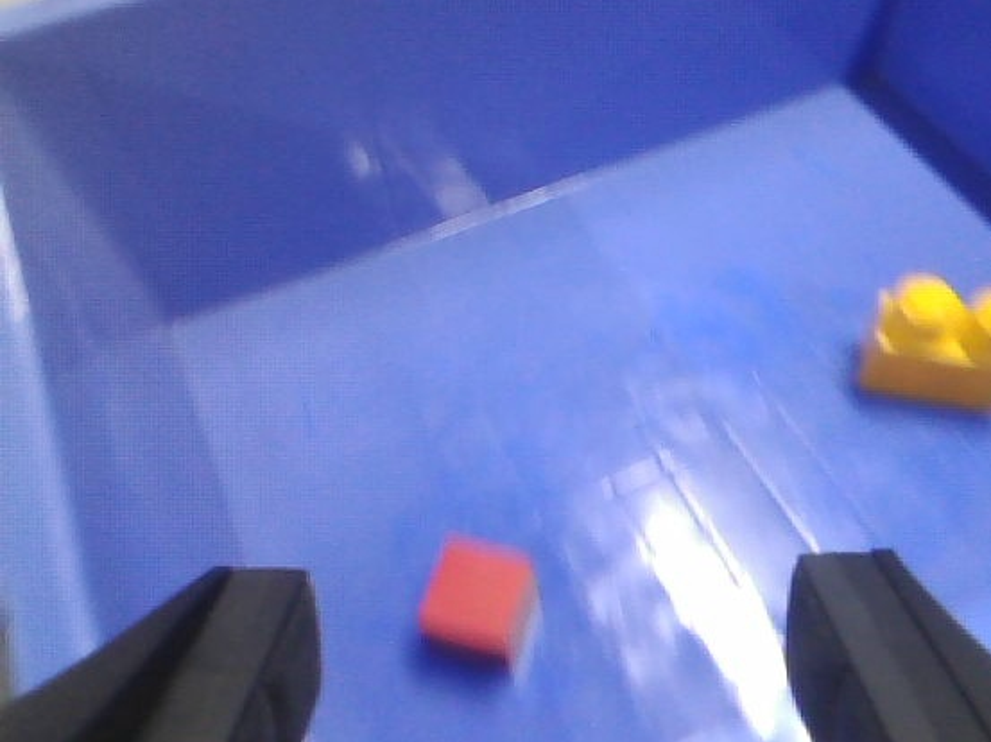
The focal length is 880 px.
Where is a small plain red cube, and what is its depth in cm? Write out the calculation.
Pixel: (481, 599)
Edges: (464, 652), (496, 544)
Apparent size = √((496 − 464)² + (652 − 544)²) = 113 px
Actual size ≈ 4.1 cm
Distance = focal length × actual size ÷ apparent size = 880 × 4.1 ÷ 113 = 31.9 cm
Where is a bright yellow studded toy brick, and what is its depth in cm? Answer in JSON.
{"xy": [948, 345], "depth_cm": 37.1}
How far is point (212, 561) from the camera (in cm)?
32.0
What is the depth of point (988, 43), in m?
0.432
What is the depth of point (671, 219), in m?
0.464
